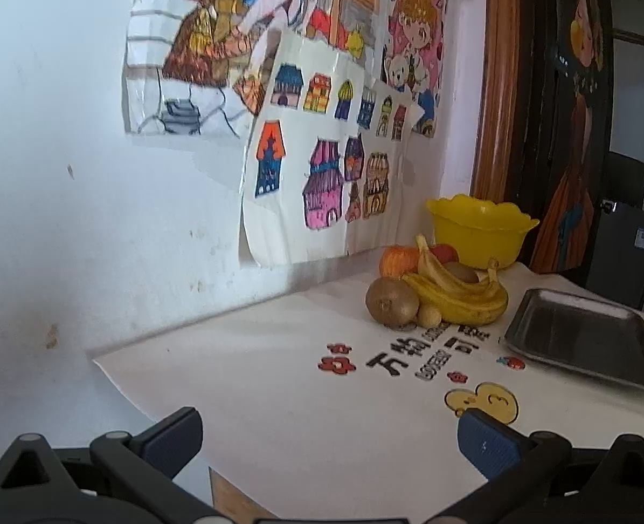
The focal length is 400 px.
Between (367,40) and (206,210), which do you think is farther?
(367,40)

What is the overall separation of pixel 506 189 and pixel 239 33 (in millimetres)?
681

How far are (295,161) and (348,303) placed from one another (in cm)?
17.5

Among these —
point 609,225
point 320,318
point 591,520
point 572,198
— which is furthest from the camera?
point 609,225

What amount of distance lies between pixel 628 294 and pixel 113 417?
7.446 feet

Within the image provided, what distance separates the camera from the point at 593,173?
126.3 centimetres

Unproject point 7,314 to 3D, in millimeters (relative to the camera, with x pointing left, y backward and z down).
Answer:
(221, -214, 28)

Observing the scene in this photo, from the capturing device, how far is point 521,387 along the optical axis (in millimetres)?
310

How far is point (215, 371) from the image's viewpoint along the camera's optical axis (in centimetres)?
29.2

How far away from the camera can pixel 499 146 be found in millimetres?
765

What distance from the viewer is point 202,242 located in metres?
0.360

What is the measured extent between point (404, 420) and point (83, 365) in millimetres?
252

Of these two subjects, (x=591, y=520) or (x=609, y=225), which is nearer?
(x=591, y=520)

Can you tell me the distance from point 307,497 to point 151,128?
0.283 m

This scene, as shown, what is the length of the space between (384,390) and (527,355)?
16.7 cm

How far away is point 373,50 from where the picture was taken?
515 mm

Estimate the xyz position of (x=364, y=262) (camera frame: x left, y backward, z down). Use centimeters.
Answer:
(-6.6, -62.3, 0.1)

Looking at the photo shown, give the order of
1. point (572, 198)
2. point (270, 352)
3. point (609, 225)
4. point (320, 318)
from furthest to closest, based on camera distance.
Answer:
1. point (609, 225)
2. point (572, 198)
3. point (320, 318)
4. point (270, 352)

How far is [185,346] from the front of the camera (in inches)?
12.42

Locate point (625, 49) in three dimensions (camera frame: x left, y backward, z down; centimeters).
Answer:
(-191.5, -175.0, -146.9)

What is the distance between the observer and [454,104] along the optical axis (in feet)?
2.632

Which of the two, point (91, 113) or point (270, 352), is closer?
point (91, 113)

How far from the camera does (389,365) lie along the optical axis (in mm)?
333
